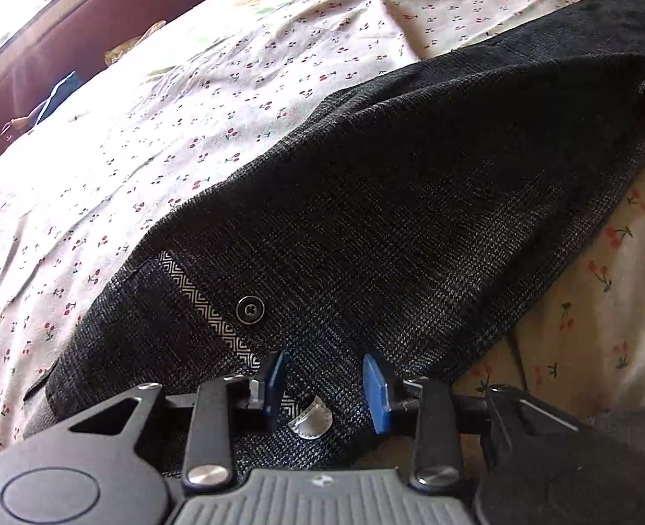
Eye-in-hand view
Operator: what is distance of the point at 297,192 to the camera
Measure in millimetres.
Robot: The camera is 202 mm from the point at 297,192.
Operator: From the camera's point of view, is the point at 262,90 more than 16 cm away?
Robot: yep
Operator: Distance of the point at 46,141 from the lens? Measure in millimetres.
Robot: Roughly 678 mm.
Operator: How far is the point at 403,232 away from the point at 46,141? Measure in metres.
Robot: Around 0.857 m.
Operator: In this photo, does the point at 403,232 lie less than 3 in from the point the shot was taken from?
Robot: nope
